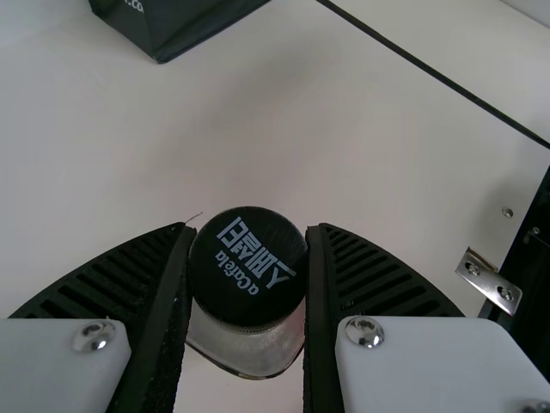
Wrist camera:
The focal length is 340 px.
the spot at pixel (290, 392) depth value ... 276 mm
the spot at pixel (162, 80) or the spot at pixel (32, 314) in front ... The spot at pixel (32, 314)
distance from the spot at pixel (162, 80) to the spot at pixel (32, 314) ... 380 mm
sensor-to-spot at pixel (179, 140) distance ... 371 mm
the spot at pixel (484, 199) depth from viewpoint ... 403 mm
